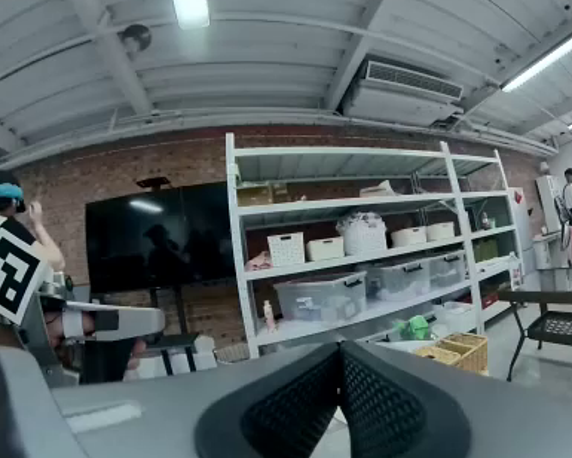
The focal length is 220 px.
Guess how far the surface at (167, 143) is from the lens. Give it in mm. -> It's roughly 2133 mm from the lens.
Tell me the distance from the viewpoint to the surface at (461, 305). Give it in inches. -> 57.9 in from the camera.
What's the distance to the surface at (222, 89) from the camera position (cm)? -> Roughly 211.6 cm.
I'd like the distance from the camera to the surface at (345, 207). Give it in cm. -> Maybe 166.6 cm.
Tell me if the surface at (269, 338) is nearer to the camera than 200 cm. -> Yep.
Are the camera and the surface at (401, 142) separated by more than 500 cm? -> Nope.
